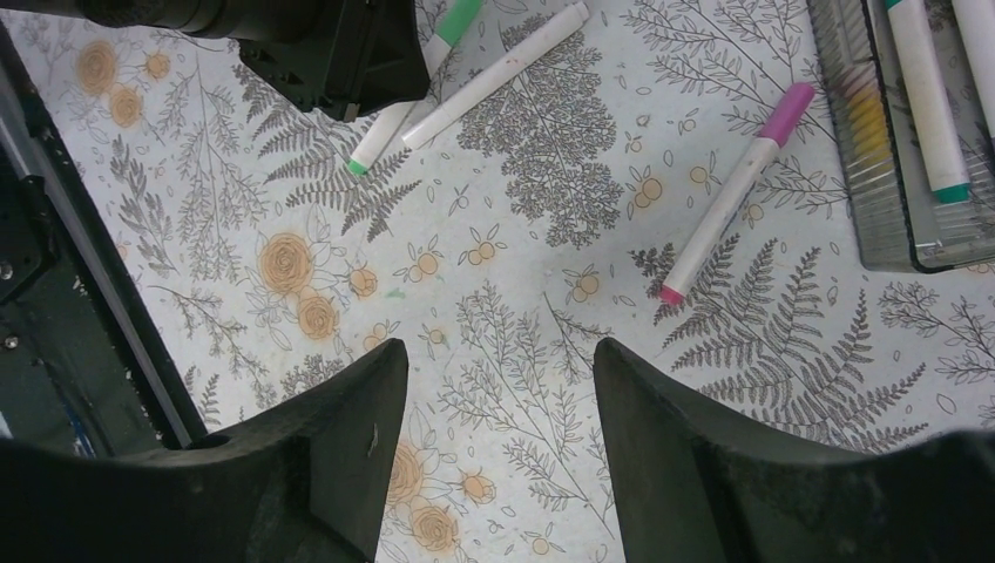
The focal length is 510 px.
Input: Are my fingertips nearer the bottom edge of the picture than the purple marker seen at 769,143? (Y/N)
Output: Y
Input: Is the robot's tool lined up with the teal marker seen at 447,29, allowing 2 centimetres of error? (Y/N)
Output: N
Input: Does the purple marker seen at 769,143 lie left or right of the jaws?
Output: right
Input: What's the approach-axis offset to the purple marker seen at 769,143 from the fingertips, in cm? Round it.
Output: 13 centimetres
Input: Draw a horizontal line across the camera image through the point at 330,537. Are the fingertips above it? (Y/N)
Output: Y
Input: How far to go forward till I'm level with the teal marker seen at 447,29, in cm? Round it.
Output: 22 centimetres
